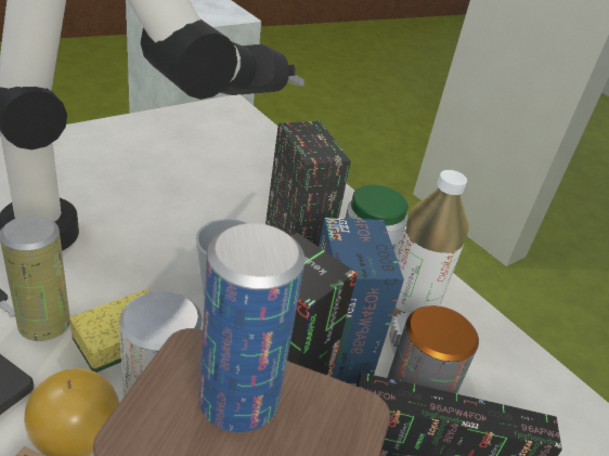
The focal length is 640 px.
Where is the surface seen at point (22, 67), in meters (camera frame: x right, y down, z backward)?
(-0.288, -0.164, -0.658)

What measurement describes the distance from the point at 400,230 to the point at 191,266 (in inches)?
10.57

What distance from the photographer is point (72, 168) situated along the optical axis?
93.9 centimetres

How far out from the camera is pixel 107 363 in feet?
2.179

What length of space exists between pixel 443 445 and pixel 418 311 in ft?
0.428

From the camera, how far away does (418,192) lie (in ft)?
8.093

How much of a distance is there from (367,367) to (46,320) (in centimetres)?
34.0

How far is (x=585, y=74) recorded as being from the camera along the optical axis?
5.862ft

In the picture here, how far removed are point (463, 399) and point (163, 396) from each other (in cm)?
29.8

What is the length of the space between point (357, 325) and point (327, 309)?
0.406 feet

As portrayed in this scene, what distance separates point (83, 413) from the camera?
1.787 feet

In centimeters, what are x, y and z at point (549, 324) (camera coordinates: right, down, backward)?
(78.5, 30.8, -200.9)

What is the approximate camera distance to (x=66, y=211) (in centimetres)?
80.4

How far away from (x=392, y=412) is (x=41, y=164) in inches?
18.67

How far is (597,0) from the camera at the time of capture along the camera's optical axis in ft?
5.591

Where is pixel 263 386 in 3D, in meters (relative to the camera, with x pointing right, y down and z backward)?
(-0.024, 0.094, -0.378)

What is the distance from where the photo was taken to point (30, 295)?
636mm

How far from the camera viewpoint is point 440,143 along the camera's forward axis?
2.306 metres
